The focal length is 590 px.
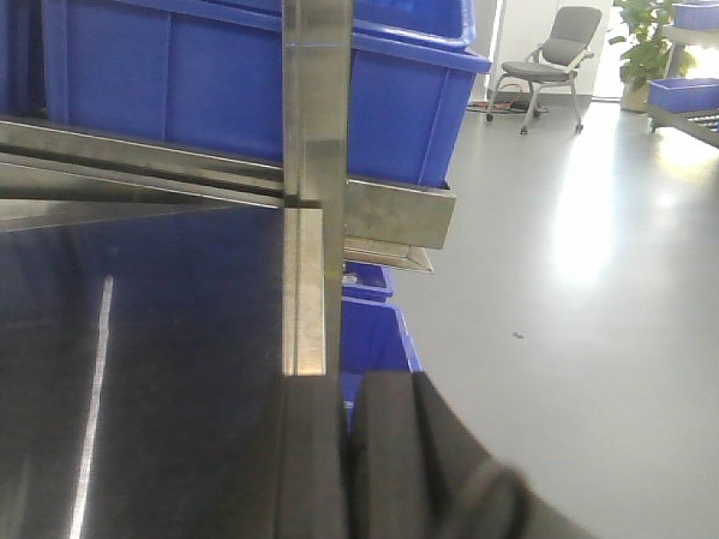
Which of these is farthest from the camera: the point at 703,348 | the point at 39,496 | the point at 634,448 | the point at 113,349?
the point at 703,348

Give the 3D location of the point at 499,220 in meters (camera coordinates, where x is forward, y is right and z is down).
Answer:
(2.774, 0.654, -0.231)

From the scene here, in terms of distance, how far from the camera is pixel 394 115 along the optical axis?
24.53 inches

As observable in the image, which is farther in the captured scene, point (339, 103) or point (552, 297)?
point (552, 297)

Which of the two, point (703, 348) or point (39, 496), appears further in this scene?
point (703, 348)

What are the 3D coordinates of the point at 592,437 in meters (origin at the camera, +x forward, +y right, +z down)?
(1.520, 0.583, 0.421)

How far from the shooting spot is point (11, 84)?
0.623 metres

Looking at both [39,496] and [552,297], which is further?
[552,297]

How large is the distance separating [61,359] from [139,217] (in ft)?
0.708

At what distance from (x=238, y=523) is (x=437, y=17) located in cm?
78.0

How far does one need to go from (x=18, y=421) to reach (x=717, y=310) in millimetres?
2318

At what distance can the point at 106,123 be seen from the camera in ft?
2.038

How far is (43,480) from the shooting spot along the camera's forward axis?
10.69 inches

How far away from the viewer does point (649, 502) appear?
4.416ft

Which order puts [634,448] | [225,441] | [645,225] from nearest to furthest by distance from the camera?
1. [225,441]
2. [634,448]
3. [645,225]

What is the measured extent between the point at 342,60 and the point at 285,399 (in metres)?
0.475

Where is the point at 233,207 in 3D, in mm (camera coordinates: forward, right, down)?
(580, -124, -62)

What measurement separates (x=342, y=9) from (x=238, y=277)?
251mm

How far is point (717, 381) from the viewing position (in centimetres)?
176.0

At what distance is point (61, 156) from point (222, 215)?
194 millimetres

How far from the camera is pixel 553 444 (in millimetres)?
1490

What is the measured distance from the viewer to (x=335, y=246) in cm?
61.3

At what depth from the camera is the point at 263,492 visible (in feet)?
0.270
